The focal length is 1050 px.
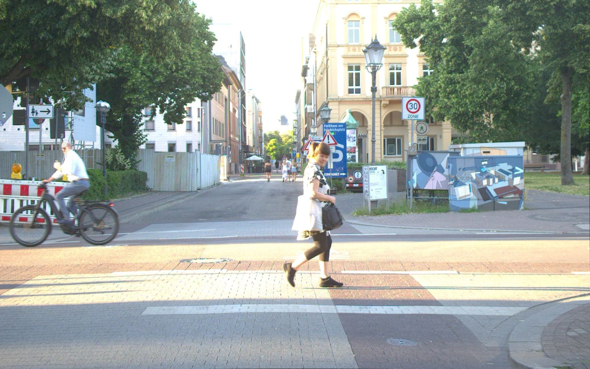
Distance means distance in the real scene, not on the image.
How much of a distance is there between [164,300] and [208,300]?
47cm

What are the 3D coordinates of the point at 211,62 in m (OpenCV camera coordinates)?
(-3.87, -5.59, 50.23)

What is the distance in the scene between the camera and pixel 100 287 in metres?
12.5

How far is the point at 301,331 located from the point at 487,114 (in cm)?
5134

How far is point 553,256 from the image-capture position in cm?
1562

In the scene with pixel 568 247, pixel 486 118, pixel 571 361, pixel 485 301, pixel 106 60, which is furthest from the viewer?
pixel 486 118

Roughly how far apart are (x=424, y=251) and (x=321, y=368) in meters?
8.58

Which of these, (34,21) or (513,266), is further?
(34,21)

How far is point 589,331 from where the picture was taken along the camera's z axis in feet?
30.7

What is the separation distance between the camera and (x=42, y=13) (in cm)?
2534

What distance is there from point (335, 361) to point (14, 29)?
71.2ft

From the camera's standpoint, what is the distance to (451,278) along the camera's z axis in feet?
43.3

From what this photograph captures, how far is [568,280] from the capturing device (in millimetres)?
13102

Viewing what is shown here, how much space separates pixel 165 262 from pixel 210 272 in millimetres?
1562

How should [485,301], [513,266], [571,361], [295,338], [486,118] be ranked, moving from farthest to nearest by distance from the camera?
[486,118]
[513,266]
[485,301]
[295,338]
[571,361]

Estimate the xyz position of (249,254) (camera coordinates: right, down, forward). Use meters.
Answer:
(-0.66, 1.10, 15.81)

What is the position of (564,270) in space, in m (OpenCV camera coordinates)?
(3.65, 1.20, 14.15)

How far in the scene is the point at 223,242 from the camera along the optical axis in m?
18.4

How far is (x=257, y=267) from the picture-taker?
14.2m

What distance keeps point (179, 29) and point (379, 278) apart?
14.9 m

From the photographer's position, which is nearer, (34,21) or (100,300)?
(100,300)

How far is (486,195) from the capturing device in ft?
87.8
